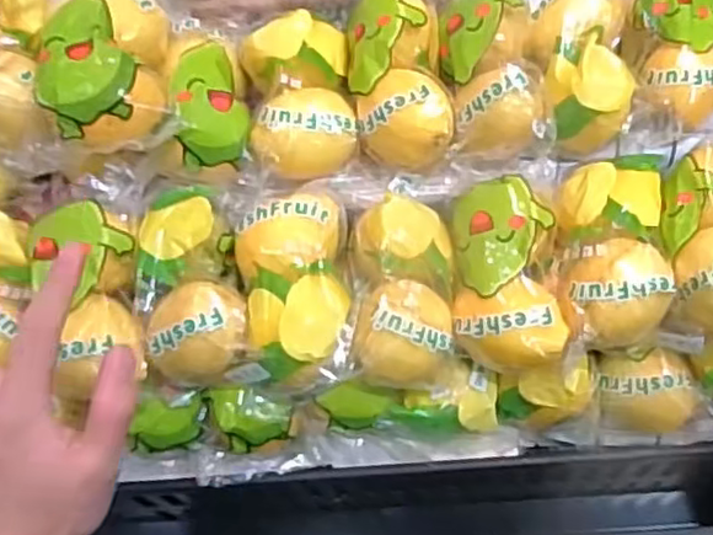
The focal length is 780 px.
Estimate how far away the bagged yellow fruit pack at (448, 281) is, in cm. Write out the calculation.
Edges: (355, 328), (570, 328)
True size: about 14.0 cm
Size in pixels = 570 - 355 = 215 px
Depth = focal length * true size / size in pixels = 780 * 14.0 / 215 = 50.8 cm
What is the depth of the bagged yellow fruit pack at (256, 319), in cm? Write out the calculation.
Edges: (149, 314), (351, 314)
True size: about 13.0 cm
Size in pixels = 351 - 149 = 202 px
Depth = focal length * true size / size in pixels = 780 * 13.0 / 202 = 50.2 cm
